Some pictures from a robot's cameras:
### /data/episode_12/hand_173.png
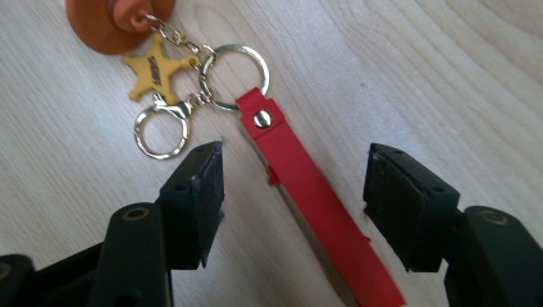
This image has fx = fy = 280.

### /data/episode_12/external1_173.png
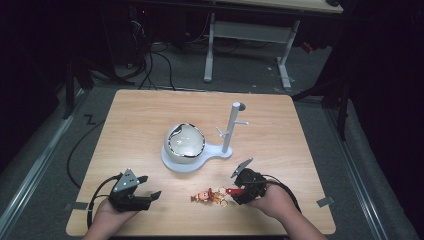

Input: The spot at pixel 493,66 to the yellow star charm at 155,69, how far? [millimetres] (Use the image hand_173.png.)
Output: 154 mm
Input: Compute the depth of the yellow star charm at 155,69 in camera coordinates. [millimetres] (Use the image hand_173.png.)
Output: 120 mm
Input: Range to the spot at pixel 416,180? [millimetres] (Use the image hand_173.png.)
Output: 74 mm
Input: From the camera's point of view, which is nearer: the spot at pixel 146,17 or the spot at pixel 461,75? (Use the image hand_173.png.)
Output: the spot at pixel 146,17
